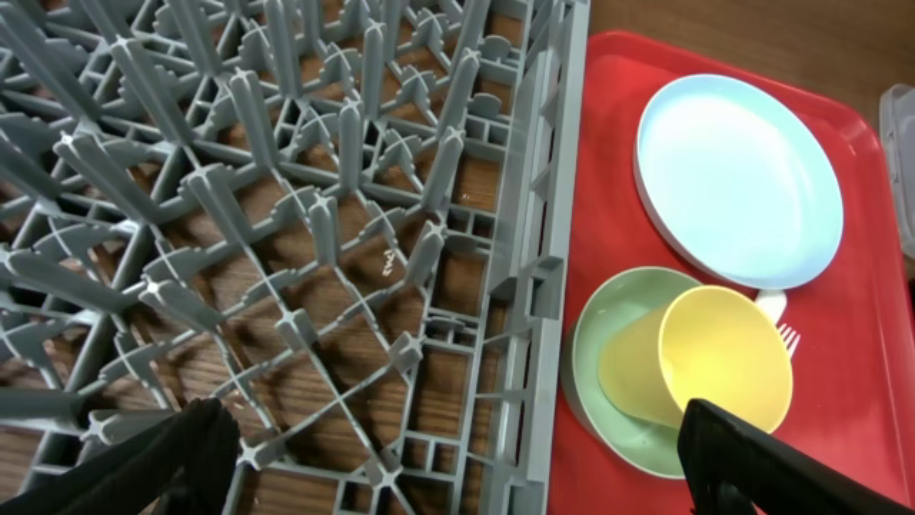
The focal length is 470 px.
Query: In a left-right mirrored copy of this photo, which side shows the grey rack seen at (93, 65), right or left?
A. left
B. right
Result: B. right
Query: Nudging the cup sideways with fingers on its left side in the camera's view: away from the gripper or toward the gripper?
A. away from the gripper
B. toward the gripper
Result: A. away from the gripper
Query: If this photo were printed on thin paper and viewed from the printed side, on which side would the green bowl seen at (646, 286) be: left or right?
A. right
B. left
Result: A. right
